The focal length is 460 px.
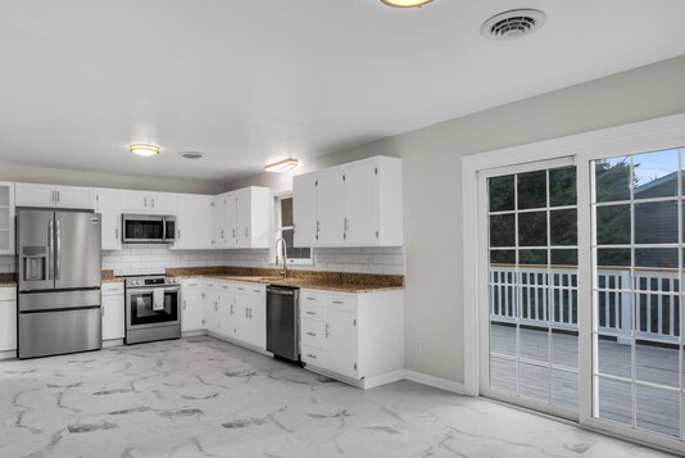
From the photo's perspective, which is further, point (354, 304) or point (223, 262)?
point (223, 262)

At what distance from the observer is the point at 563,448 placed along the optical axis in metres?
3.03

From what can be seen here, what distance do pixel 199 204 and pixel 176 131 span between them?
113 inches

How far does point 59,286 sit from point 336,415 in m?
4.12

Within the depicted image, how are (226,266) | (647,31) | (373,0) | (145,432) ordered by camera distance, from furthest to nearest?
(226,266)
(145,432)
(647,31)
(373,0)

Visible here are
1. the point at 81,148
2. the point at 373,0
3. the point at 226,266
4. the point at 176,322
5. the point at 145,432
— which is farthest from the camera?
the point at 226,266

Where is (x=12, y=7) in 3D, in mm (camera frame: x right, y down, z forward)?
(-1597, -1072, 2199)

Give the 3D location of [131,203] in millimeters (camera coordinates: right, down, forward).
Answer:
(-3068, -371, 6608)

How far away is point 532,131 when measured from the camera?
374 cm

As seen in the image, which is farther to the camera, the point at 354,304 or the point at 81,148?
the point at 81,148

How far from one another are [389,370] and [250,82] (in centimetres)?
292

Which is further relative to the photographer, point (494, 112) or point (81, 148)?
point (81, 148)

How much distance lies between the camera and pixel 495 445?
305cm

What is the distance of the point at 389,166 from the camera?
4.66 metres

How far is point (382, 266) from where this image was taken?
4.93 meters

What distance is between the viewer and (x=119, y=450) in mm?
2894

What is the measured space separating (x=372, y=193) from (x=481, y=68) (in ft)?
5.73

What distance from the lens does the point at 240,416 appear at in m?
3.53

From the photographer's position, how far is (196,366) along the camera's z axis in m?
5.08

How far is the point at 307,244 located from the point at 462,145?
2090mm

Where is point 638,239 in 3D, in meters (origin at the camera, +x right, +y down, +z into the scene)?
(1.99, 0.07, 3.25)

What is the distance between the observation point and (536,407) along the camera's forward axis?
12.1 ft

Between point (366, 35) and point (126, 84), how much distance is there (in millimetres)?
1774
